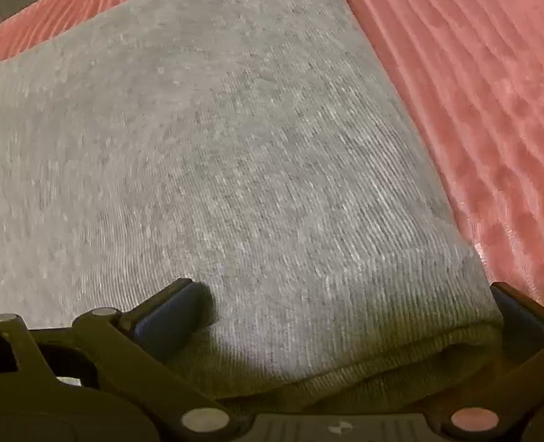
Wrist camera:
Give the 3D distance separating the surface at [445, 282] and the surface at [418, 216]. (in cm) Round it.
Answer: 3 cm
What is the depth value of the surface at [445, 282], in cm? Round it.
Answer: 13 cm
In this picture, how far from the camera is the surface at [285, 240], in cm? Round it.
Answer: 16 cm
